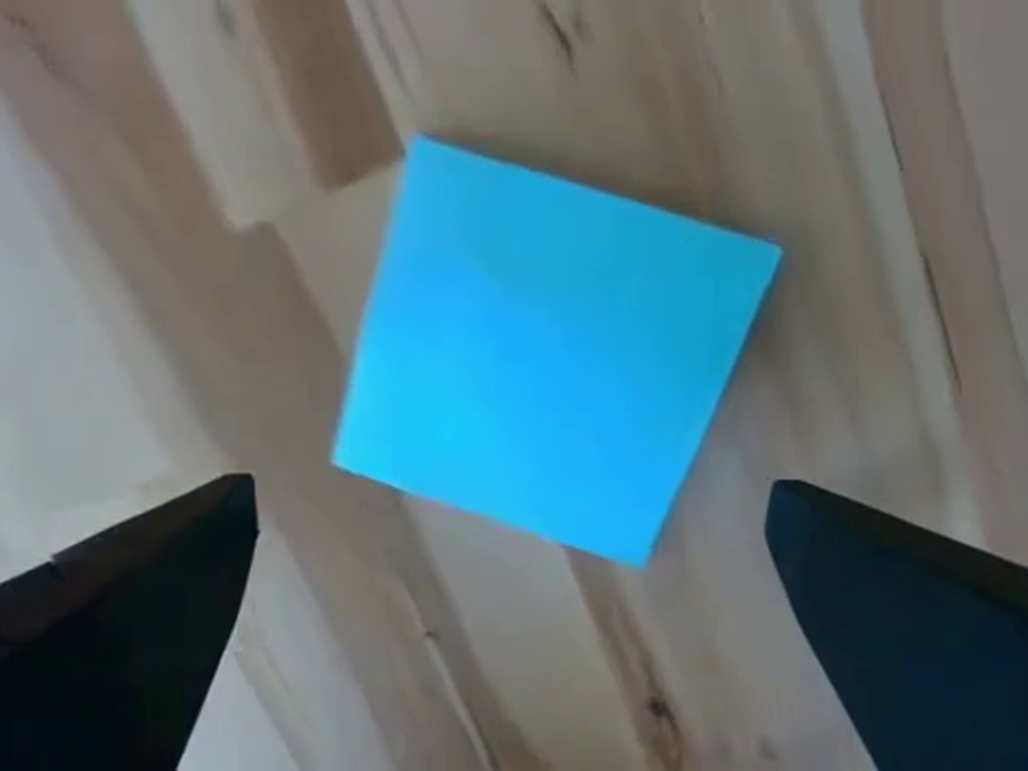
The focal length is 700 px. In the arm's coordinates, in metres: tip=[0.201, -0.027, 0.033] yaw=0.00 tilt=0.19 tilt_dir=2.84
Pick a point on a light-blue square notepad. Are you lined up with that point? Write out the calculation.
Light-blue square notepad: at (562, 307)
Where the gripper would land: (550, 421)
Error right in the picture ≈ 0.002 m
Error up in the picture ≈ 0.025 m
Picture right, in the arm's axes = (cos(yaw), sin(yaw)) = (cos(0.00), sin(0.00)) = (1.000, 0.000)
Picture up, in the arm's axes = (-sin(yaw), cos(yaw)) = (0.000, 1.000)
Move = error right * picture right + error up * picture up = 0.002 * (1.000, 0.000) + 0.025 * (0.000, 1.000) = (0.002, 0.025) m
Target = tip + move = (0.201, -0.027) + (0.002, 0.025) = (0.203, -0.002) m
Length of the move = sqrt(0.002^2 + 0.025^2) = 0.025 m
Lined up (within 0.02 m)? 0.025 >= 0.02, so no
